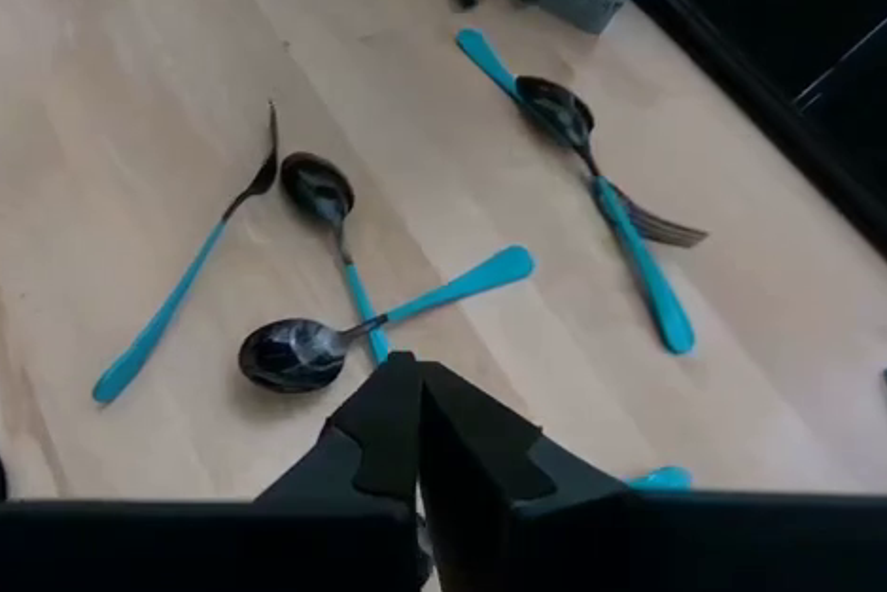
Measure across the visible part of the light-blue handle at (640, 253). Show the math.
Real span ≈ 10.8 cm
Opposite edges: (606, 180), (687, 353)
Apparent span = √((687 − 606)² + (353 − 180)²) = 191 px
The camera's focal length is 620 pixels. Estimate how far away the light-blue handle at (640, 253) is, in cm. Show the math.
Depth = focal length × real span / apparent span = 620 × 10.8 / 191 = 35.1 cm
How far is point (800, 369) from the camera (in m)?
0.337
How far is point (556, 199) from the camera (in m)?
0.357
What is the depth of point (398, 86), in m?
0.374
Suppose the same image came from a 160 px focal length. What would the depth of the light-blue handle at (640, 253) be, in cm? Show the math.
Depth = focal length × real span / apparent span = 160 × 10.8 / 191 = 9.0 cm
